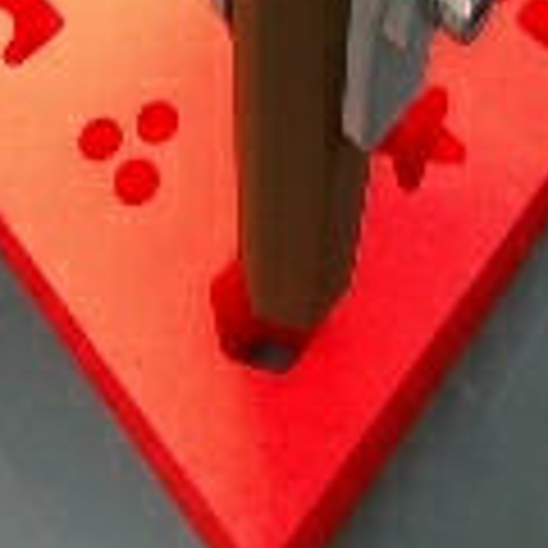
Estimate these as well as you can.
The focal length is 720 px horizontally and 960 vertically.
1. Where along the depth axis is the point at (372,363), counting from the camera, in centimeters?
Roughly 21.1 centimeters.
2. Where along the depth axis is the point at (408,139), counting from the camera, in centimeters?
Roughly 24.1 centimeters.
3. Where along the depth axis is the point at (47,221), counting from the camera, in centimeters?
Roughly 23.2 centimeters.
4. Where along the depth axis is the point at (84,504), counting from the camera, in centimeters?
Roughly 24.6 centimeters.
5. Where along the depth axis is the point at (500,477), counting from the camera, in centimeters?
Roughly 24.7 centimeters.
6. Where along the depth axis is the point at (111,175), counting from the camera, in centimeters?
Roughly 23.9 centimeters.
